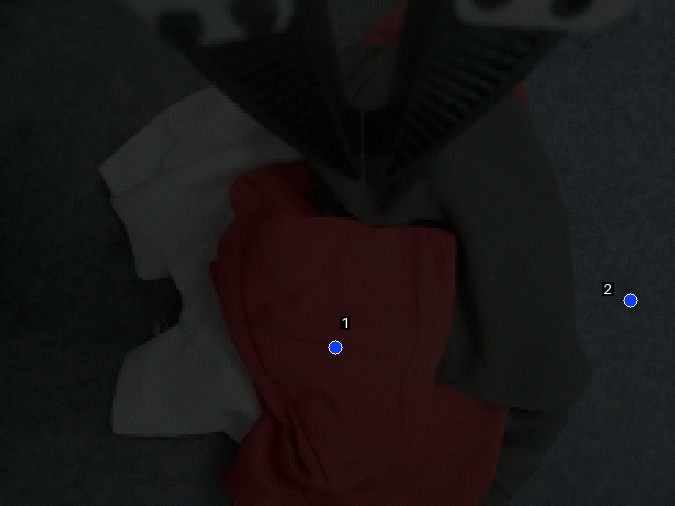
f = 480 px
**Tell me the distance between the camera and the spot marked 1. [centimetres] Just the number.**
19.4

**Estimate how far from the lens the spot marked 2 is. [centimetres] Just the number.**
31.9

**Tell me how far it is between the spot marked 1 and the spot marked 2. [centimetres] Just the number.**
23.2

